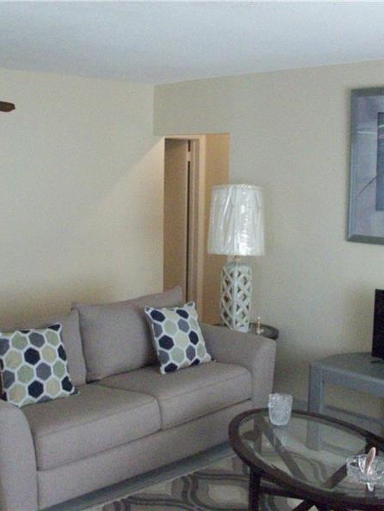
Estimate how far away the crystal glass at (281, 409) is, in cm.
339.4
